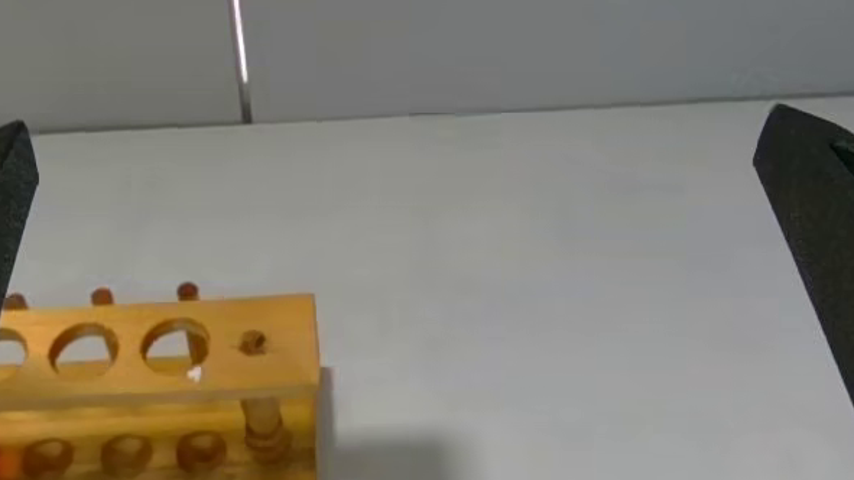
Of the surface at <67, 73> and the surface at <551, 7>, the surface at <551, 7> is higher.
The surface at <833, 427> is 0.0 in above the work surface.
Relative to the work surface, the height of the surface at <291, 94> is 0.7 in.
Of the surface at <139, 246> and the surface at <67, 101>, the surface at <67, 101> is higher.
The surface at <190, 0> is 3.2 in above the work surface.
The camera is 13.4 in above the work surface.
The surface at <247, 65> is 1.6 in above the work surface.
